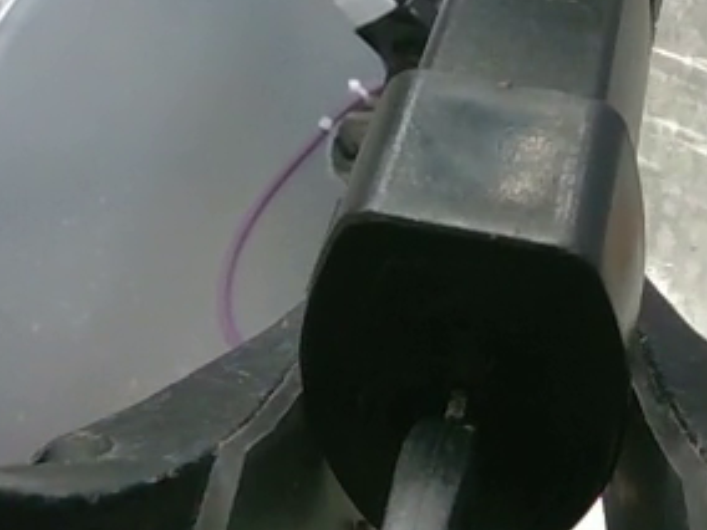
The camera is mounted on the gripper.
> the point at 581,85 further than 18 centimetres from cam
A) Yes
B) No
B) No
> Is the distance from the camera to the point at 511,257 smaller than the distance from the camera to the point at 352,110?
A) Yes
B) No
A) Yes
> Which of these is closer to the viewer: the point at 200,63 or the point at 571,339?
A) the point at 571,339
B) the point at 200,63
A) the point at 571,339
> What's the depth to the point at 349,302?
A) 8.6 centimetres
B) 12.2 centimetres
A) 8.6 centimetres
> Depth reading at the point at 78,414?
A) 60.0 centimetres
B) 34.4 centimetres
A) 60.0 centimetres
